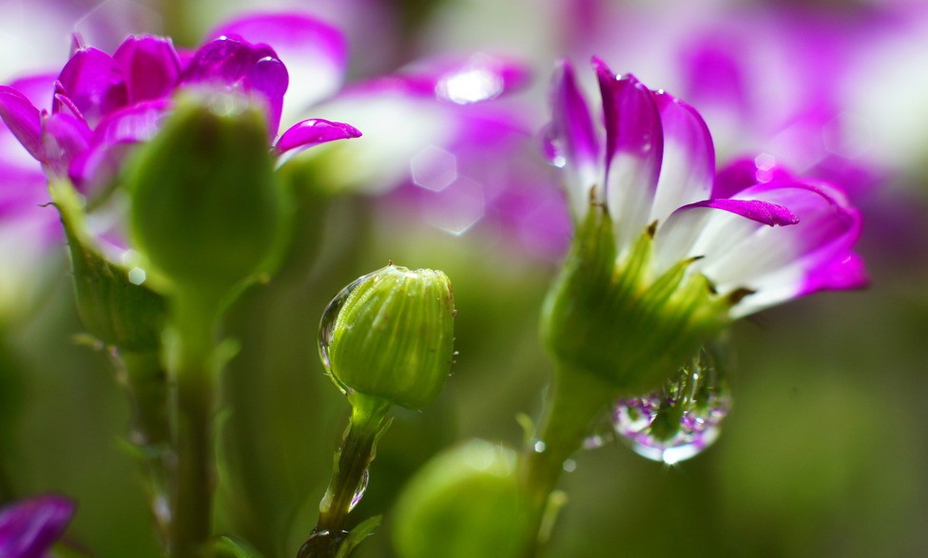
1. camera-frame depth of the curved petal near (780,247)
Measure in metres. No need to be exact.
0.05 m
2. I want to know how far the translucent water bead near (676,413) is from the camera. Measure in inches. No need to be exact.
2 in
